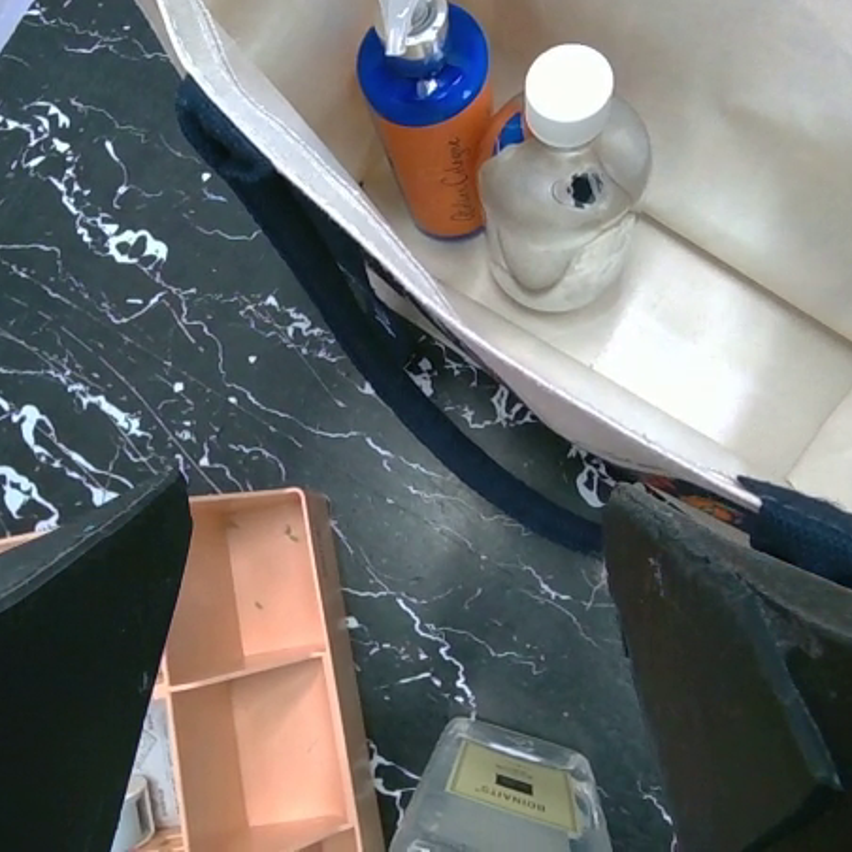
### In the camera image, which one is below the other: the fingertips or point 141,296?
the fingertips

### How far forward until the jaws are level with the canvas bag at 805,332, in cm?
19.8 centimetres

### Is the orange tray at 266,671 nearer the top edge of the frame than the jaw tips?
no

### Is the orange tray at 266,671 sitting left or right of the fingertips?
left

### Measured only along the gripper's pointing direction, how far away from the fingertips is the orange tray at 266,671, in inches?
2.2 inches

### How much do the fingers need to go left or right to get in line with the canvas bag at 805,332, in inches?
right by 8.4 inches

